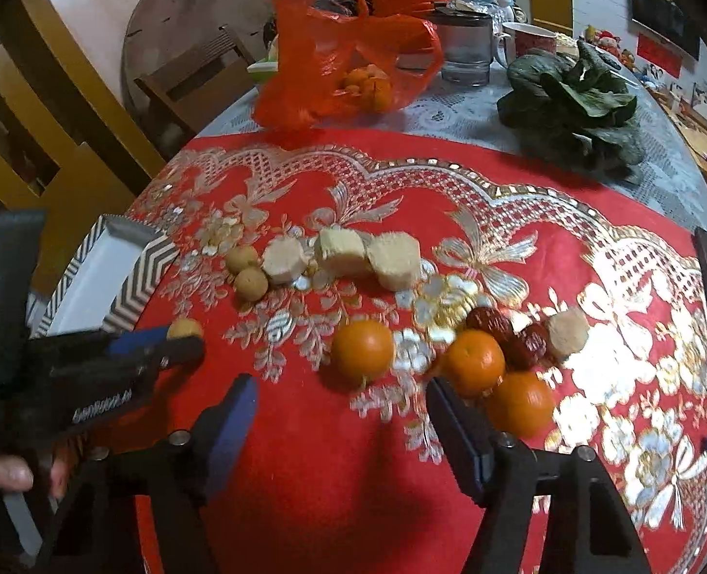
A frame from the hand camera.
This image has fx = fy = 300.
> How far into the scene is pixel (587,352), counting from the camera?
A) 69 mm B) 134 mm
B) 134 mm
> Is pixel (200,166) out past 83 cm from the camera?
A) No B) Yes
A) No
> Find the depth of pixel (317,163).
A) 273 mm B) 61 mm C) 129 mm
A) 273 mm
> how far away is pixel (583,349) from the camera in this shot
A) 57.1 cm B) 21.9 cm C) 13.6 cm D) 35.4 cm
C) 13.6 cm
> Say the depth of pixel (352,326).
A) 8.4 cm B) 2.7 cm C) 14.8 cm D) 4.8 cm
C) 14.8 cm
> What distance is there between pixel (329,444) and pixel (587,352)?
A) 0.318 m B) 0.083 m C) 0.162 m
C) 0.162 m
